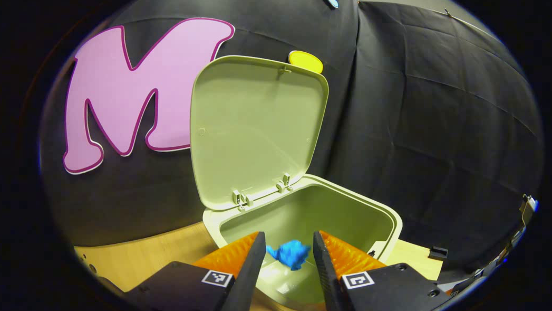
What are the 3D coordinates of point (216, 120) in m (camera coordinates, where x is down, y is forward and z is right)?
(-0.038, 0.152, -0.057)

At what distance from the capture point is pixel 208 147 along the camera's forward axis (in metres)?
0.159

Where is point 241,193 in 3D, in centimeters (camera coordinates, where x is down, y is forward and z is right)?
(5.5, 21.0, -4.6)

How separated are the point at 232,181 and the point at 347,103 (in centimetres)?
76.4

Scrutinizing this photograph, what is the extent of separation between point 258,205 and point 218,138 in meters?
0.118

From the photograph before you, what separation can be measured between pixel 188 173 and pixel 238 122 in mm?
253

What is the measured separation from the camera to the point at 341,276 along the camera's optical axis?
2.25 inches

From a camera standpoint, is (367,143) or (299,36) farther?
(367,143)

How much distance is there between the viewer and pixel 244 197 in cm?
21.2

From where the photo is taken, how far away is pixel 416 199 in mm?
565

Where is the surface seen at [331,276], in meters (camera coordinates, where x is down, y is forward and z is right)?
(0.074, 0.064, 0.028)

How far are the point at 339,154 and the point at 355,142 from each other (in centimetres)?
11.4

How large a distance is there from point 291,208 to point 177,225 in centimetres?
35.3

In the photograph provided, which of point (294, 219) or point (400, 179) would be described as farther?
point (400, 179)

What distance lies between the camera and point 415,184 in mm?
571

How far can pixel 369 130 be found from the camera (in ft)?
2.308

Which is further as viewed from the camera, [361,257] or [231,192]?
[231,192]

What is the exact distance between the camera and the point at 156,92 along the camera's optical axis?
0.222m

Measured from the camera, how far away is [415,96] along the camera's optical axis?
0.519 metres

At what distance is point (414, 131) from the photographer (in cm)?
55.3

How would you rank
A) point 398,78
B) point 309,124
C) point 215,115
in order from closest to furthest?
1. point 215,115
2. point 309,124
3. point 398,78

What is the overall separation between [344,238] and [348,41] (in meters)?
0.868

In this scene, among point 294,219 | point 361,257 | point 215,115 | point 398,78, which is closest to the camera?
point 361,257
